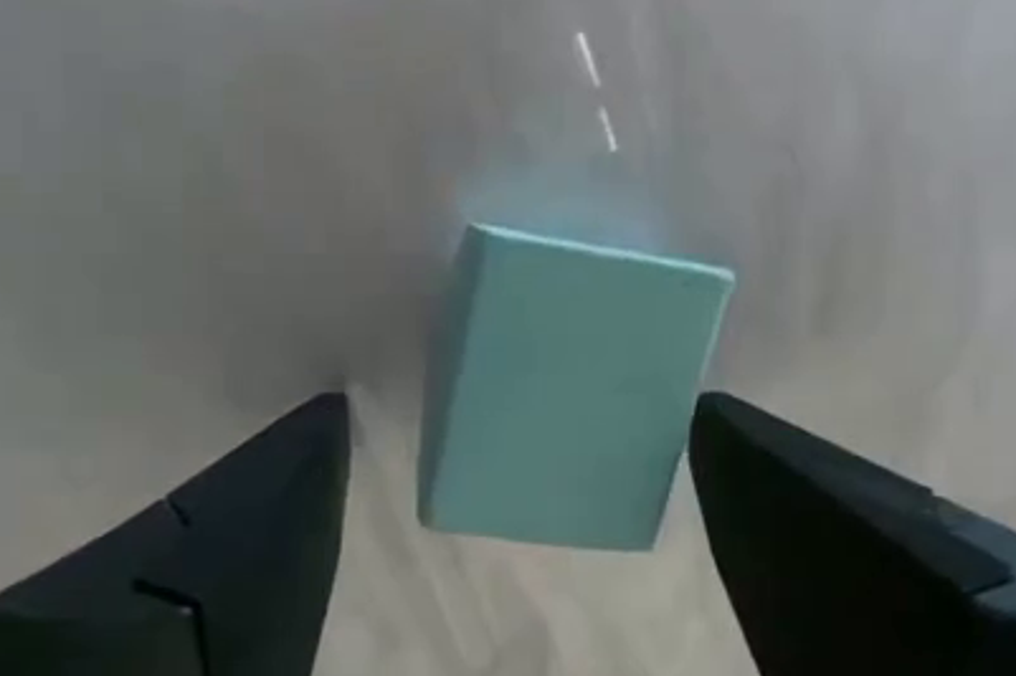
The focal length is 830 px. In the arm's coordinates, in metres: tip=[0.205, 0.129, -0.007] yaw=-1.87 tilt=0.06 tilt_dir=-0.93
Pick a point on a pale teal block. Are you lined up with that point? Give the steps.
Pale teal block: pixel (568, 383)
Where the gripper would land: (541, 437)
Gap right in the image ≈ 0.002 m
Gap up in the image ≈ 0.013 m
Image right, in the arm's axes = (cos(yaw), sin(yaw)) = (cos(-1.87), sin(-1.87)) = (-0.295, -0.956)
Image up, in the arm's axes = (-sin(yaw), cos(yaw)) = (0.956, -0.295)
Move = gap right * image right + gap up * image up = 0.002 * (-0.295, -0.956) + 0.013 * (0.956, -0.295) = (0.012, -0.006) m
Target = tip + move = (0.205, 0.129) + (0.012, -0.006) = (0.217, 0.123) m
Distance to move = sqrt(0.012^2 + (-0.006)^2) = 0.013 m
Lined up (within 0.02 m)? 0.013 < 0.02, so yes
